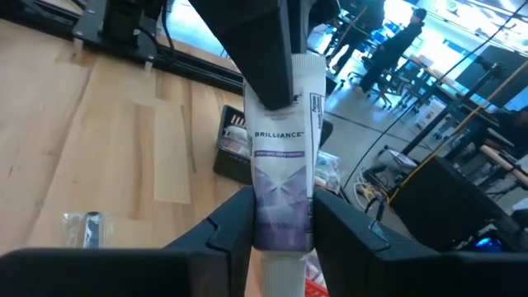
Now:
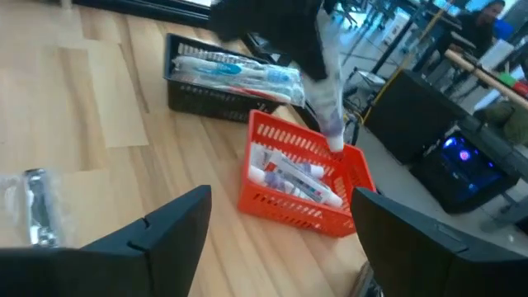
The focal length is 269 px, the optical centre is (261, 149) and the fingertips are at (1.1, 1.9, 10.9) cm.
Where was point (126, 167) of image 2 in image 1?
[168, 222]
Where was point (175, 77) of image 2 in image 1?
[225, 146]
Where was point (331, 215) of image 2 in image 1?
out of view
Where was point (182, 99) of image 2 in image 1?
[227, 165]
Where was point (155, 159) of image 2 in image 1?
[193, 218]
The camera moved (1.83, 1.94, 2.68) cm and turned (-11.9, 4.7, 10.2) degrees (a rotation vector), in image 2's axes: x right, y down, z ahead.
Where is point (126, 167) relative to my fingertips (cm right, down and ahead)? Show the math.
Match in image 1: (168, 222)
Lens distortion: small
Without the rotation = (168, 222) rotated by (11.9, -4.7, -10.2) degrees = (156, 183)
Disparity in x = 156 − 126 = 30 px
Pixels from centre = 156 − 261 = -105 px
Depth = (focal length × move right − pixels from centre × move ahead) ÷ disparity = (269 × 1.83 − (-105) × 2.68) ÷ 30 = (492.27 − (-281.4)) ÷ 30 = 773.67 ÷ 30 = 25.8 cm
Right of the camera ≈ -13.1 cm
Down from the camera ≈ 1.7 cm
From the fingertips = (right, down, depth) − fingertips = (-13.1, 1.7, 25.8) − (1.1, 1.9, 10.9) = (-14.2, -0.2, 14.9) cm
Between the fingers? no
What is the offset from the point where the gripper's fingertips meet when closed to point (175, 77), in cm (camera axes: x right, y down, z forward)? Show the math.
Match in image 1: (225, 146)
Lens distortion: small
Without the rotation = (225, 146) rotated by (11.9, -4.7, -10.2) degrees = (196, 98)
Disparity in x = 196 − 175 = 21 px
Pixels from centre = 196 − 261 = -65 px
Depth = (focal length × move right − pixels from centre × move ahead) ÷ disparity = (269 × 1.83 − (-65) × 2.68) ÷ 21 = (492.27 − (-174.2)) ÷ 21 = 666.47 ÷ 21 = 31.7 cm
Right of the camera ≈ -10.3 cm
Down from the camera ≈ -8.5 cm
From the fingertips = (right, down, depth) − fingertips = (-10.3, -8.5, 31.7) − (1.1, 1.9, 10.9) = (-11.4, -10.4, 20.8) cm
Between the fingers? no
